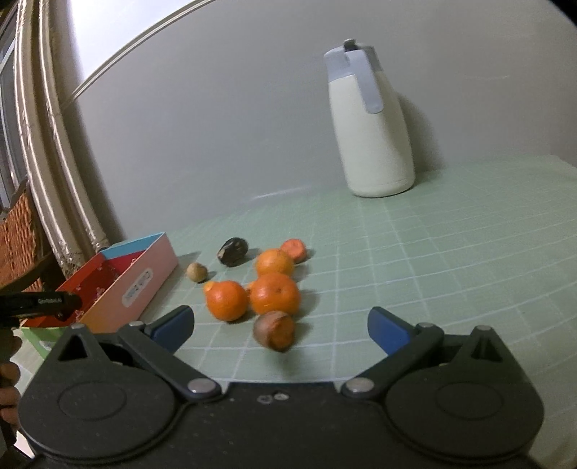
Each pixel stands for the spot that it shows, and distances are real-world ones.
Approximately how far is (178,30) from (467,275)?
0.750 m

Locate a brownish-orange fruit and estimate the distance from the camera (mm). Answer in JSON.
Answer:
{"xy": [276, 330], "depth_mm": 189}

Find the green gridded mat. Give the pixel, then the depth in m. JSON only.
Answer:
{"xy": [433, 260], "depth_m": 0.238}

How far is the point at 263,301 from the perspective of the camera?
21.8 centimetres

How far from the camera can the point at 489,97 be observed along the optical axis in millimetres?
385

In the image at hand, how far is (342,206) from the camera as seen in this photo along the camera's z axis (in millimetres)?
445

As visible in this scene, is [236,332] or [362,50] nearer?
[236,332]

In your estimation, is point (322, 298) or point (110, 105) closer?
point (322, 298)

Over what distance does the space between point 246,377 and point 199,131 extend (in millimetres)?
572

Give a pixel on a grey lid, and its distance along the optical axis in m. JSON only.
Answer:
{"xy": [338, 65], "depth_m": 0.357}

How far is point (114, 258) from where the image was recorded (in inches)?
17.14

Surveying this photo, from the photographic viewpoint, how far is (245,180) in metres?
0.613

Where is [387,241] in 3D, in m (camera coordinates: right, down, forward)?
(0.123, -0.005, 0.298)

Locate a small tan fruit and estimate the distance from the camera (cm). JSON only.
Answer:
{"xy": [197, 271], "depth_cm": 33.4}

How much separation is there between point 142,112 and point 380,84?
589mm

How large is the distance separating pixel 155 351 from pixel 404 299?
7.67 inches

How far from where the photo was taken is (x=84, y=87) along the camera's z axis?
1.882 ft

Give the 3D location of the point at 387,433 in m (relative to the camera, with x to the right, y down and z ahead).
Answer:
(0.021, 0.037, 0.040)

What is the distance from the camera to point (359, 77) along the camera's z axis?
314mm

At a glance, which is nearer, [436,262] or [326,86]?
[436,262]

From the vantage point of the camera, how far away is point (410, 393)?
0.050 meters

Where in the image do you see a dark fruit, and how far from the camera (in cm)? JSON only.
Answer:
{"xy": [233, 251], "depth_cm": 34.8}
